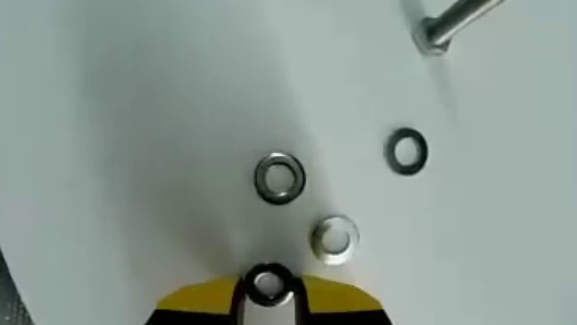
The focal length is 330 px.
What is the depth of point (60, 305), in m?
0.124
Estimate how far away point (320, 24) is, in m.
0.131
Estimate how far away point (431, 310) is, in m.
0.122
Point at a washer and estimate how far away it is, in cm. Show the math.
Position in the image: (275, 160)
Opposite edges: (254, 178), (305, 178)
Apparent size = 305 - 254 = 51 px
Real size ≈ 1.9 cm
Depth = focal length · real size / apparent size = 330 · 1.9 / 51 = 12.3 cm
